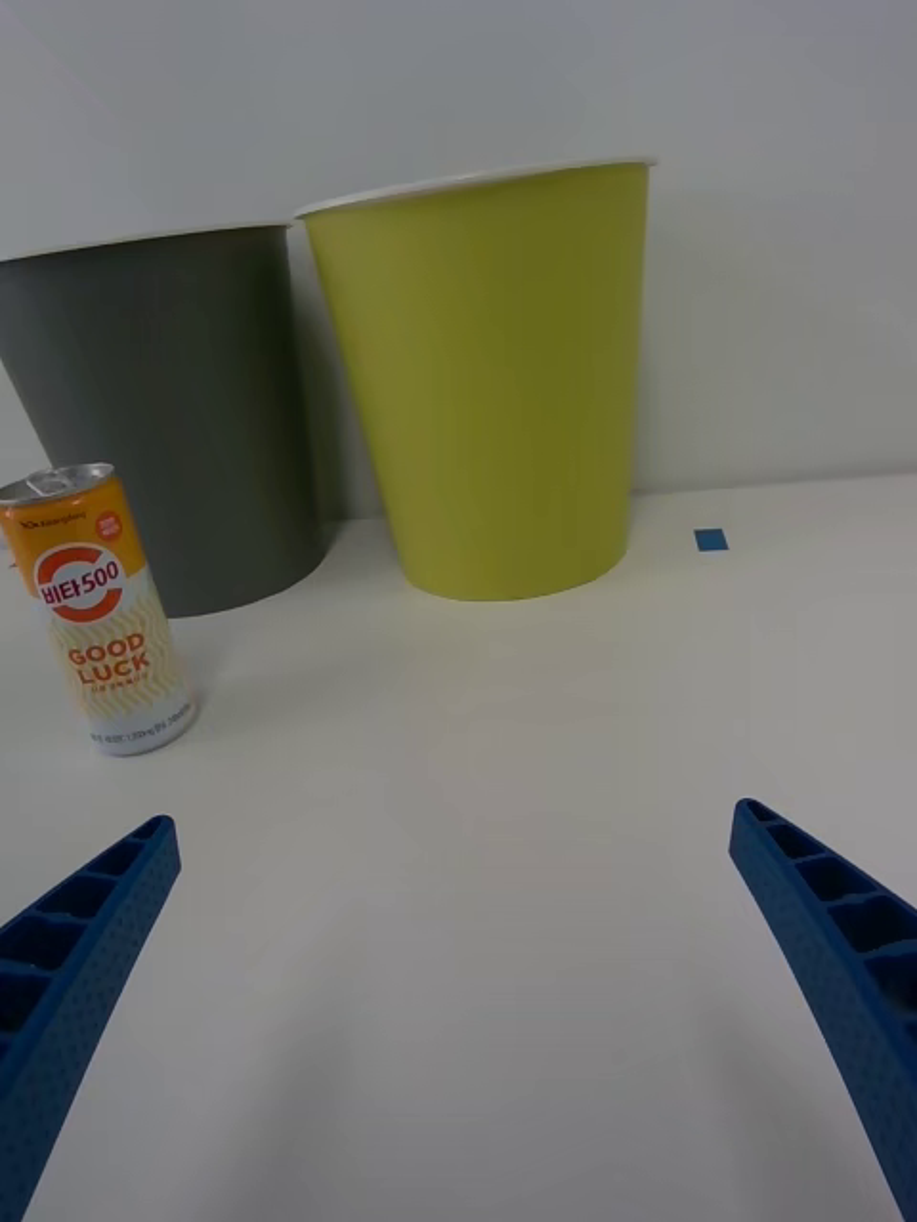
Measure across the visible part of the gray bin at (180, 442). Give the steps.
Actual size ≈ 22.9 cm
Opposite edges: (135, 242), (189, 616)
Size in the image = √((189 − 135)² + (616 − 242)²) = 378 px
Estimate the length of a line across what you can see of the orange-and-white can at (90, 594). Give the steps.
Actual size ≈ 14.1 cm
Opposite edges: (48, 470), (145, 752)
Size in the image = √((145 − 48)² + (752 − 470)²) = 298 px
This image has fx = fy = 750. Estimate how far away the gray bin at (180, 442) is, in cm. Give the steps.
Distance from the camera = focal length × actual size ÷ size in the image = 750 × 22.9 ÷ 378 = 45.4 cm
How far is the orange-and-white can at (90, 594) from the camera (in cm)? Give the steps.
Distance from the camera = focal length × actual size ÷ size in the image = 750 × 14.1 ÷ 298 = 35.5 cm
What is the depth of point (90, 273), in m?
0.39
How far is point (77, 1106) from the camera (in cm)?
21.2
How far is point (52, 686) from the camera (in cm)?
44.4
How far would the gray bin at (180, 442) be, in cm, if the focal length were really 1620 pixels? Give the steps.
Distance from the camera = focal length × actual size ÷ size in the image = 1620 × 22.9 ÷ 378 = 98.1 cm
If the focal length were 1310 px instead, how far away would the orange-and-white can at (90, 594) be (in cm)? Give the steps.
Distance from the camera = focal length × actual size ÷ size in the image = 1310 × 14.1 ÷ 298 = 62.0 cm
